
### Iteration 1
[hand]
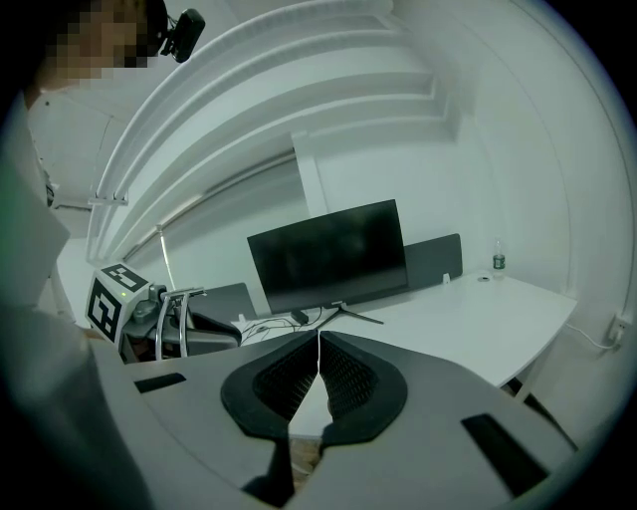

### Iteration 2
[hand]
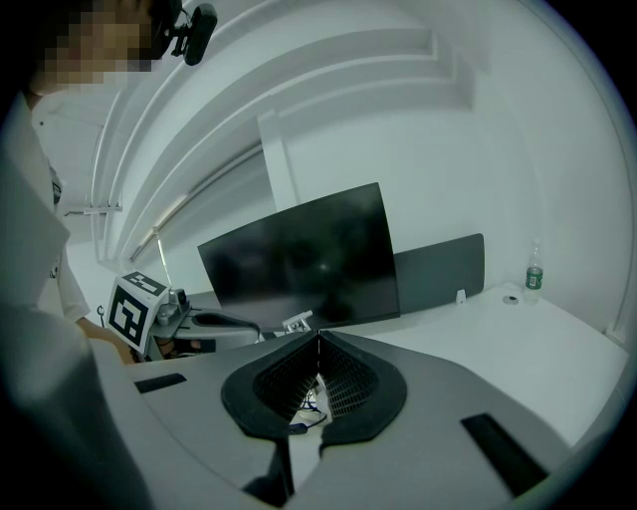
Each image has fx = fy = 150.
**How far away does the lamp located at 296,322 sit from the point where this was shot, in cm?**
Around 25 cm

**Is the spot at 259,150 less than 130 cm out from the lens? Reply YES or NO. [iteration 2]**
YES

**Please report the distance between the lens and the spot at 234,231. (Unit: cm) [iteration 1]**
Around 105 cm

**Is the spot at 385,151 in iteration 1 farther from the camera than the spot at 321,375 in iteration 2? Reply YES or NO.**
YES

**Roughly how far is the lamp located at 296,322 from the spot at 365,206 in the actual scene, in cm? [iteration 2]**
Around 29 cm

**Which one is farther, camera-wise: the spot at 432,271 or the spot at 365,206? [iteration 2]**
The spot at 432,271

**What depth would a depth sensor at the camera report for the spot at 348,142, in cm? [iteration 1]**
Around 71 cm

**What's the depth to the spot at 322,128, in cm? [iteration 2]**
Around 51 cm

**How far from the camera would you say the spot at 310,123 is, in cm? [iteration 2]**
Around 52 cm

